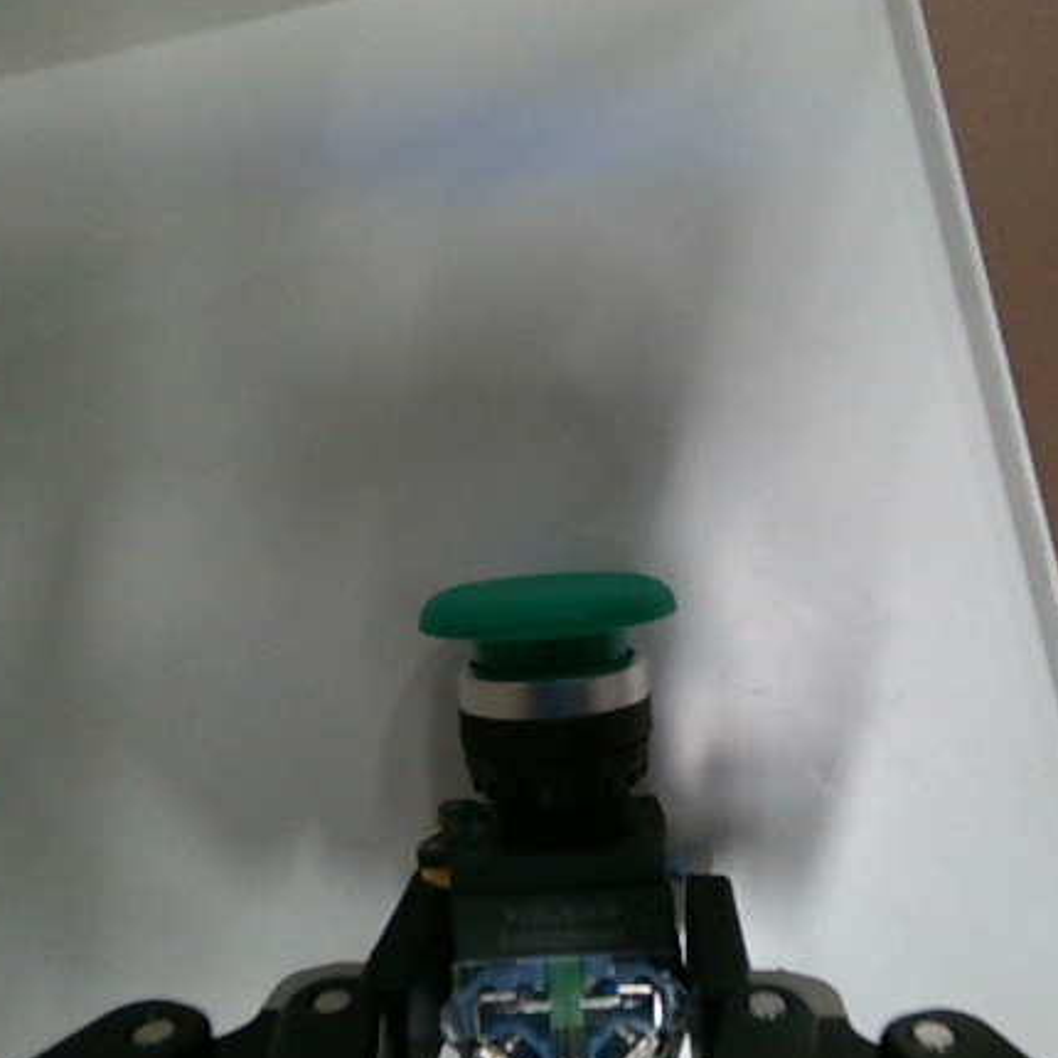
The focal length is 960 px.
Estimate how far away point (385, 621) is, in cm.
16.9
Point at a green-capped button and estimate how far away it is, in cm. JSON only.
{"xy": [549, 623], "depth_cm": 14.3}
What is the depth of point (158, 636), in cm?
16.7
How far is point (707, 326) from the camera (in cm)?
16.9
